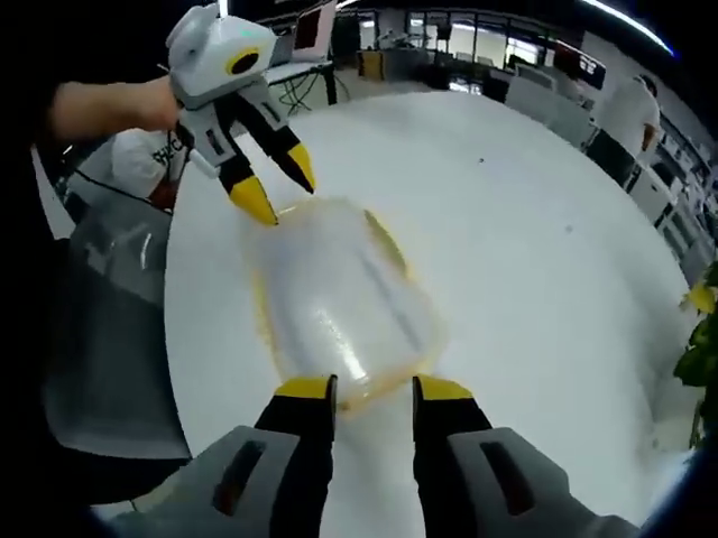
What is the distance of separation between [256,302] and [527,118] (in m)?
1.079

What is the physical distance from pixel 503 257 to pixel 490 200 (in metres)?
0.114

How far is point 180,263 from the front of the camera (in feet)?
0.923

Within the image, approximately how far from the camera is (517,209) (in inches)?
12.28

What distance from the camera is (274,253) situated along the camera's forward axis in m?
0.278

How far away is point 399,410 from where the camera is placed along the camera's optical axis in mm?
177

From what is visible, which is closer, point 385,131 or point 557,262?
point 557,262

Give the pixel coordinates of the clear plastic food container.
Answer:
(337, 304)

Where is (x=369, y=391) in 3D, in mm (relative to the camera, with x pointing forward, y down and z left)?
(188, 103, -2)

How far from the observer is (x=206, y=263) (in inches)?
10.89

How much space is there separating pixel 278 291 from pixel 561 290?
13.62 inches

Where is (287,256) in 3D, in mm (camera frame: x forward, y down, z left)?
(275, -20, 96)

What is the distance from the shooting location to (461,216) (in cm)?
30.1

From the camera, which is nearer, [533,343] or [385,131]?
[533,343]

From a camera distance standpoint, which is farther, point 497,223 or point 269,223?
point 497,223

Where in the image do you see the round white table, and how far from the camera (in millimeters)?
[539, 247], 269 millimeters

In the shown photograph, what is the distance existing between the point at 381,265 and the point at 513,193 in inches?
10.85

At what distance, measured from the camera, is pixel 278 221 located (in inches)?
12.19

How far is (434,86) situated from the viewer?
3435 millimetres
